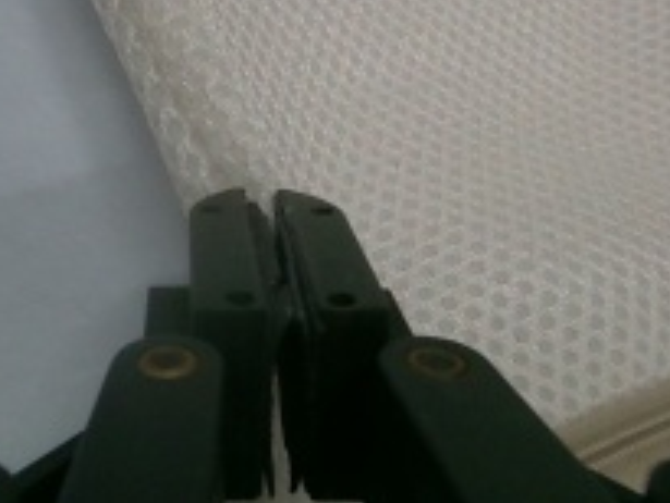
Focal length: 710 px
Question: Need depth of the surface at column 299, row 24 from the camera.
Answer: Its depth is about 16.7 cm.

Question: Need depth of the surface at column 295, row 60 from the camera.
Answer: Its depth is about 16.5 cm.

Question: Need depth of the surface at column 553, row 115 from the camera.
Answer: Its depth is about 19.0 cm.

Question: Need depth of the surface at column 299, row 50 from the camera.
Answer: Its depth is about 16.6 cm.

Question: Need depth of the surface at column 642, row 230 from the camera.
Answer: Its depth is about 18.1 cm.

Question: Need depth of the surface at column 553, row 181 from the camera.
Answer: Its depth is about 18.1 cm.

